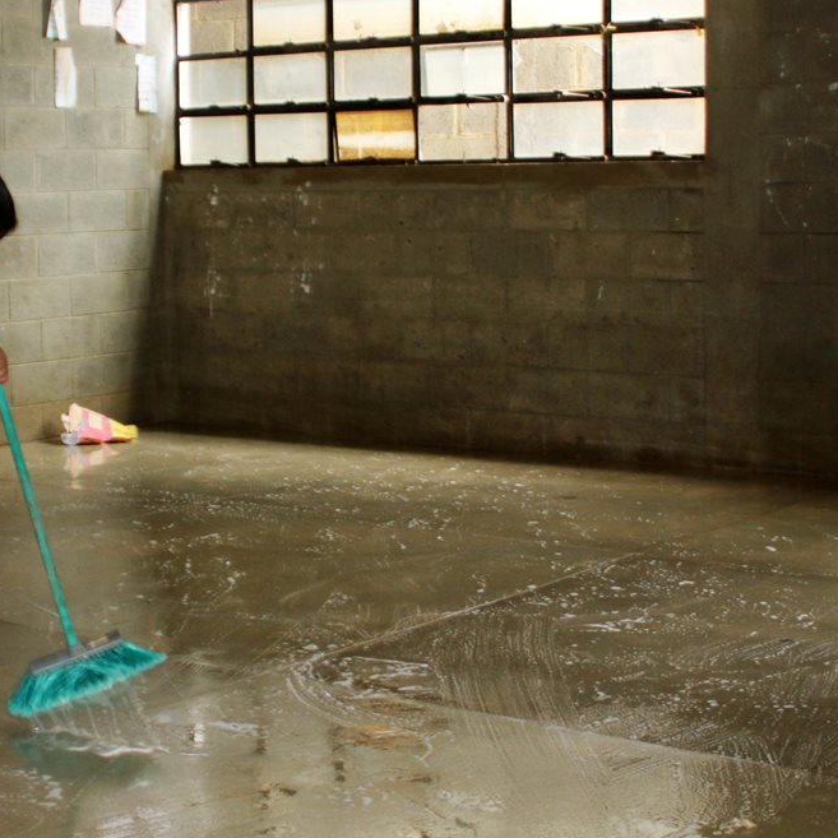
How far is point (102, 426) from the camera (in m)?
8.656
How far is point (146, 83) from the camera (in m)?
9.273
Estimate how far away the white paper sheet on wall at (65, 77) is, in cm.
882.8
